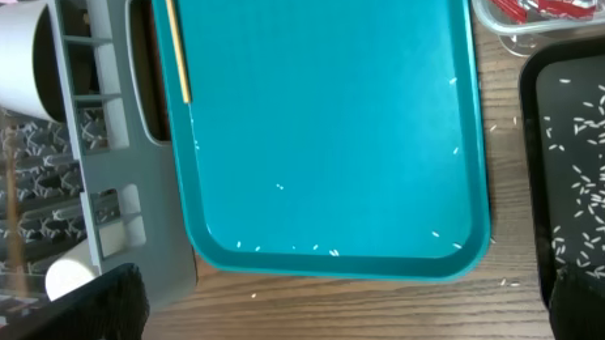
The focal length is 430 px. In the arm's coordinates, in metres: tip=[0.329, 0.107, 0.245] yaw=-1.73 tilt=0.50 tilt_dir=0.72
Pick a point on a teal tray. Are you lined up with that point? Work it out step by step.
Teal tray: at (328, 135)
Where the gripper would land: (474, 145)
Gap right in the picture ~ -0.124 m
Gap up in the picture ~ 0.000 m
Picture right, in the arm's axes = (cos(yaw), sin(yaw)) = (cos(-1.73), sin(-1.73)) = (-0.159, -0.987)
Picture up, in the arm's axes = (-sin(yaw), cos(yaw)) = (0.987, -0.159)
Move = gap right * picture right + gap up * picture up = -0.124 * (-0.159, -0.987) + 0.000 * (0.987, -0.159) = (0.020, 0.122) m
New position = tip + move = (0.329, 0.107) + (0.020, 0.122) = (0.349, 0.229) m
Distance to move = sqrt(0.020**2 + 0.122**2) = 0.124 m
Lined up (within 0.02 m)? 0.124 >= 0.02, so no
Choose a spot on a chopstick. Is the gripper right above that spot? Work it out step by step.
Chopstick: at (186, 89)
Where the gripper would land: (474, 145)
Gap right in the picture ~ -0.282 m
Gap up in the picture ~ 0.039 m
Picture right, in the arm's axes = (cos(yaw), sin(yaw)) = (cos(-1.73), sin(-1.73)) = (-0.159, -0.987)
Picture up, in the arm's axes = (-sin(yaw), cos(yaw)) = (0.987, -0.159)
Move = gap right * picture right + gap up * picture up = -0.282 * (-0.159, -0.987) + 0.039 * (0.987, -0.159) = (0.083, 0.272) m
New position = tip + move = (0.329, 0.107) + (0.083, 0.272) = (0.412, 0.379) m
Distance to move = sqrt(0.083**2 + 0.272**2) = 0.284 m
Lined up (within 0.02 m)? 0.284 >= 0.02, so no
